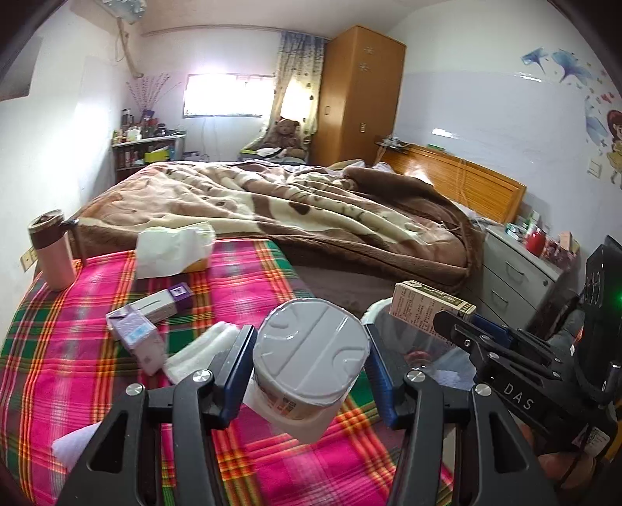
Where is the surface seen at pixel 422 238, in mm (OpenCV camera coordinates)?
(446, -118, 850)

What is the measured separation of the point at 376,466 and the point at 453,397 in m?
0.17

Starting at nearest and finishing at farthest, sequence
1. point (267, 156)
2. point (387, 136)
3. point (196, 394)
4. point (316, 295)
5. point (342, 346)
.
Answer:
1. point (196, 394)
2. point (342, 346)
3. point (316, 295)
4. point (387, 136)
5. point (267, 156)

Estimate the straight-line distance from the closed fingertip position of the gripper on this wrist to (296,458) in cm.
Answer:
14.3

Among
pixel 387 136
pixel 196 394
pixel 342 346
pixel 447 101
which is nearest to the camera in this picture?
pixel 196 394

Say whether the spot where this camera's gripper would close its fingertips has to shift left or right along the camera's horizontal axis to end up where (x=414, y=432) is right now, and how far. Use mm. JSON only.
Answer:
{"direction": "right", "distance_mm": 31}

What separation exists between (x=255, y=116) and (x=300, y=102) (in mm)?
521

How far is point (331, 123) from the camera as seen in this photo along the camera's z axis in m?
1.98

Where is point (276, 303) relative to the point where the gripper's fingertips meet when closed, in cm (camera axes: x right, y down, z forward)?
(-4.6, 1.5, 21.9)

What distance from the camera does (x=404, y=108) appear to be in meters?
1.74

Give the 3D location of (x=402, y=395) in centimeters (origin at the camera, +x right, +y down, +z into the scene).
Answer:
(3.3, 4.5, 7.2)

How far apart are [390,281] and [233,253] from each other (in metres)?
0.46

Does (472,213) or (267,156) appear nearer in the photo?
(472,213)

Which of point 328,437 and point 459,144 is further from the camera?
point 459,144

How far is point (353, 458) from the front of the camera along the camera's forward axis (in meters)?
0.17

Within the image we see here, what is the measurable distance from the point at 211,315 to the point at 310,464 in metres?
0.23

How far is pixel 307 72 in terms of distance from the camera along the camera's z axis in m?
1.98

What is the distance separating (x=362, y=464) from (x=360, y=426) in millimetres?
44

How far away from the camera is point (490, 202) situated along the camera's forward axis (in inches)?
41.15

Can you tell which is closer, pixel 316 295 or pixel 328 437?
pixel 328 437

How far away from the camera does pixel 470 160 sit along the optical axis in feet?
4.08

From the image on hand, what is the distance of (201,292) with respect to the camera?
1.124 feet

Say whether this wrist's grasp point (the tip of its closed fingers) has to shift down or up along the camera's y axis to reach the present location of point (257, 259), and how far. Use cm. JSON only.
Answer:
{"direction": "up", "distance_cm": 5.2}

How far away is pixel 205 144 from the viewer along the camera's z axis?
86.74 inches

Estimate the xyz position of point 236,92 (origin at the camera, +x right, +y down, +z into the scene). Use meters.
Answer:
(-0.772, -1.919, 2.000)

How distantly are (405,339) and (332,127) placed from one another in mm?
2150

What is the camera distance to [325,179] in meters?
1.20
